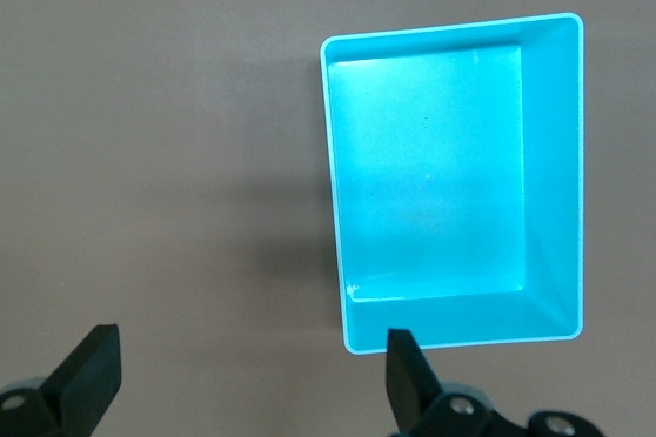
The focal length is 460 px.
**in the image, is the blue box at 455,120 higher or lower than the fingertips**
higher

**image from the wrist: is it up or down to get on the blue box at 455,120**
up

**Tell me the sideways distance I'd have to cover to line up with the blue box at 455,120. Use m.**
right: 0.208 meters

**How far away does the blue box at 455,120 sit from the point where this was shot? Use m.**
approx. 0.523 meters

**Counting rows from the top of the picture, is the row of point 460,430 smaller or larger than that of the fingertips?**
larger

